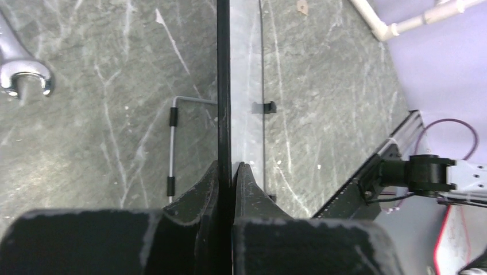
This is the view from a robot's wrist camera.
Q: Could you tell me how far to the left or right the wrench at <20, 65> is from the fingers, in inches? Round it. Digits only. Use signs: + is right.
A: -9
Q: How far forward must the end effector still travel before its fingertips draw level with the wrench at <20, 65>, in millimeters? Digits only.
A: 142
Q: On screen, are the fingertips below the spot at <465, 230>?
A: no
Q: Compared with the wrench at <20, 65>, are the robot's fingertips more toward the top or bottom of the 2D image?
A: bottom
